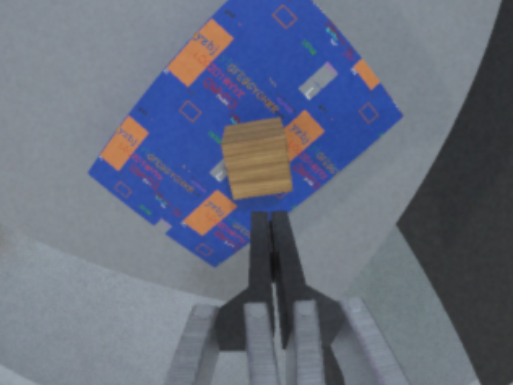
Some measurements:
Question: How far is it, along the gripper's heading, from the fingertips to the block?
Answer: About 6.0 cm

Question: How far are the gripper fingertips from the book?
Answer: About 10.7 cm

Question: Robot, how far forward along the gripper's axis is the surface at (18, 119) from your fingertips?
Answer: About 13.6 cm

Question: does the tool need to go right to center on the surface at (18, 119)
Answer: No

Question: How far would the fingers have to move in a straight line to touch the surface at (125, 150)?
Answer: About 14.1 cm

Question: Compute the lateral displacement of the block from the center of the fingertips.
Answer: Left by 0.2 cm

